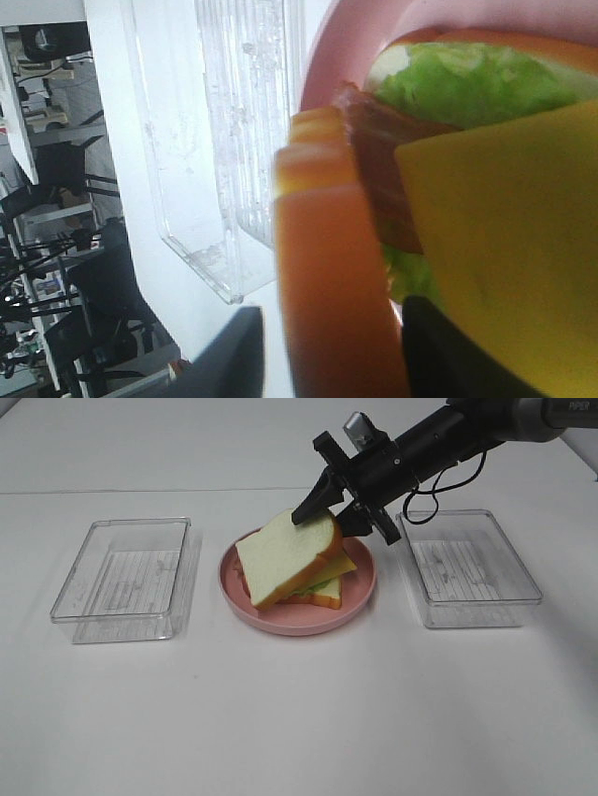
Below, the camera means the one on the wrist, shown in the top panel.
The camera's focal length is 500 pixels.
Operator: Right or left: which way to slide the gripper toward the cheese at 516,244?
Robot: right
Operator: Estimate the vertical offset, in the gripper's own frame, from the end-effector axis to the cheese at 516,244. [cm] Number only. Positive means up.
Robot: 1.1
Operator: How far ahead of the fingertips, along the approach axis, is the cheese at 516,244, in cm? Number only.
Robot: 2.7
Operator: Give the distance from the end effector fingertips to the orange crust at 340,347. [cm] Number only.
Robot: 2.5
